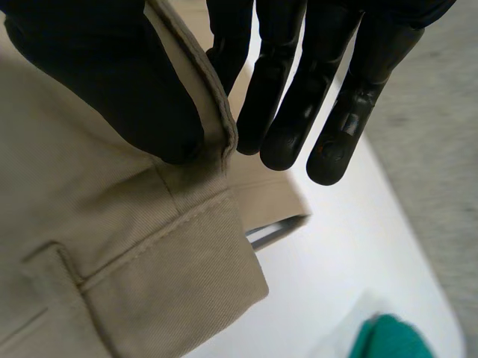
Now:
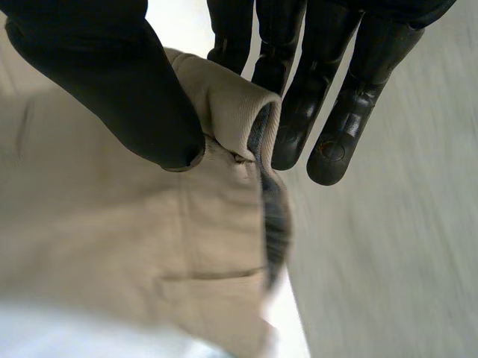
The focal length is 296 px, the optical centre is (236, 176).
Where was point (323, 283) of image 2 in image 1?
[458, 243]
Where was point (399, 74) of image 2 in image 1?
out of view
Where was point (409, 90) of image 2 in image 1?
out of view
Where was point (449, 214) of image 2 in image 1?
out of view
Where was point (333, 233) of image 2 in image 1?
[465, 187]
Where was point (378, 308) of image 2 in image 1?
out of view
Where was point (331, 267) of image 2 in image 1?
[468, 225]
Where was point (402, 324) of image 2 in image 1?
out of view
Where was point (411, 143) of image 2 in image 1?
out of view
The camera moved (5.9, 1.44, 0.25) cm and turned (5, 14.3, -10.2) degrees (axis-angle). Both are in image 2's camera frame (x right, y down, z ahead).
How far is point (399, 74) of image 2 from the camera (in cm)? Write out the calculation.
Match in image 1: out of view, so can't triangulate
Estimated depth ≈ 52.8 cm
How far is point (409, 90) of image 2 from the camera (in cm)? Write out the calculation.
Match in image 1: out of view, so can't triangulate
Estimated depth ≈ 52.2 cm
